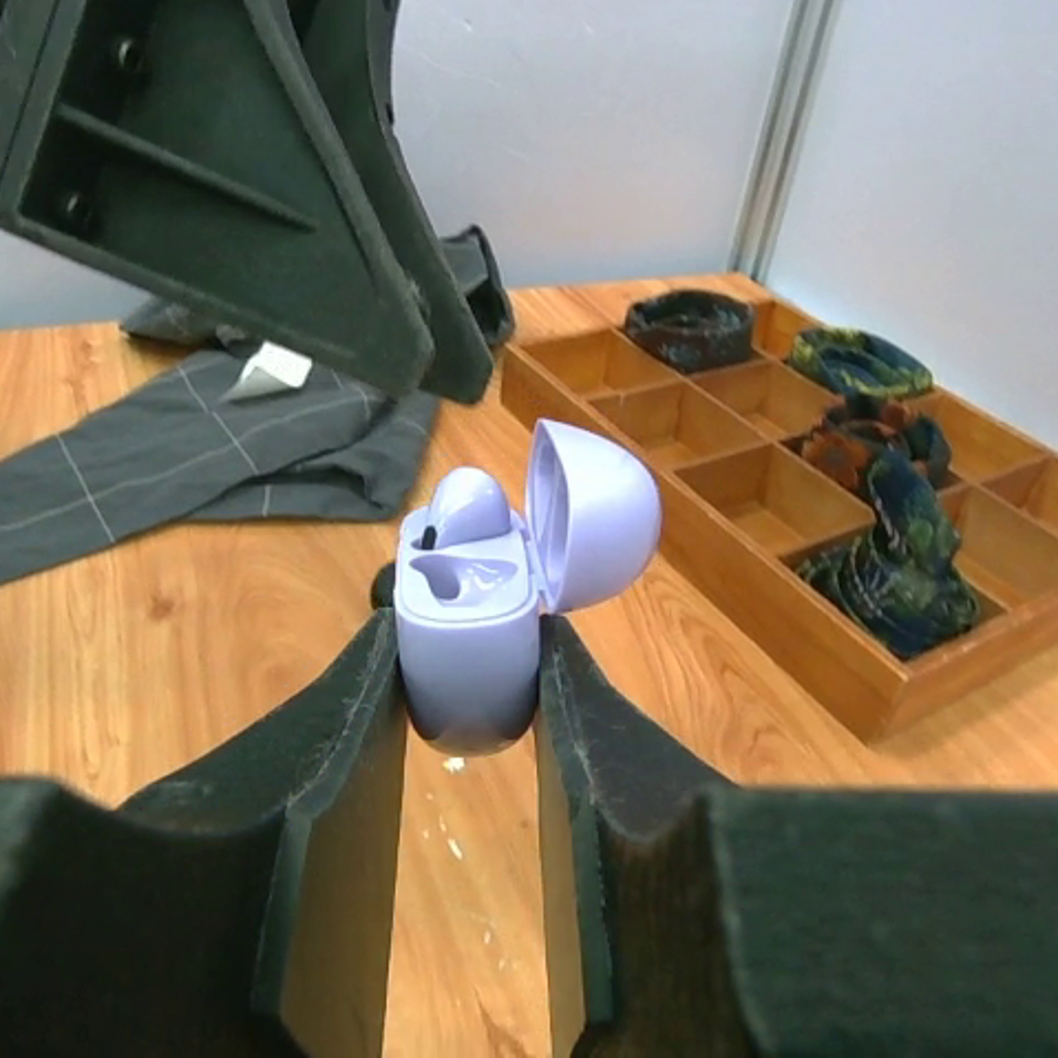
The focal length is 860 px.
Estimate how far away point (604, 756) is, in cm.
8.5
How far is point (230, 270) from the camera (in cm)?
16.7
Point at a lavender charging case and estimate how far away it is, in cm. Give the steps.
Pixel: (471, 599)
Edge pixels: (409, 700), (601, 439)
Size in pixels = sqrt((601 - 409)**2 + (700 - 439)**2) = 324 px
Physical size ~ 4.6 cm
Depth = focal length * physical size / size in pixels = 860 * 4.6 / 324 = 12.2 cm
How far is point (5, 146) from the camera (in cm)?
15.5
